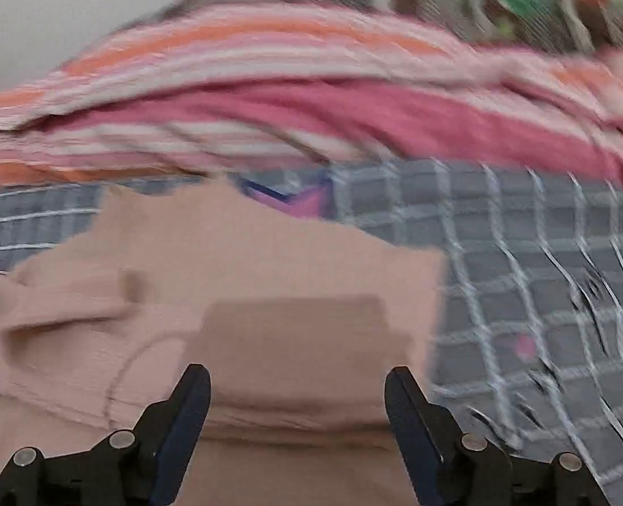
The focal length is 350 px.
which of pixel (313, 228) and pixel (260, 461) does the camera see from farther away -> pixel (313, 228)
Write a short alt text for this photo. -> Two black gripper fingers in front of a pale pink garment lying on a grey checked cloth.
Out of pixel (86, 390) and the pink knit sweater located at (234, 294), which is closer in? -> pixel (86, 390)
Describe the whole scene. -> A pale pink piece of clothing is spread over a grey cloth with a white grid pattern, and two black gripper fingers reach in from the bottom edge. Behind it lies a bunched fabric with pink, orange and white stripes. A bit of pale wall shows at the top left.
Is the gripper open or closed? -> The gripper is open, with a clear gap between its two black fingers.
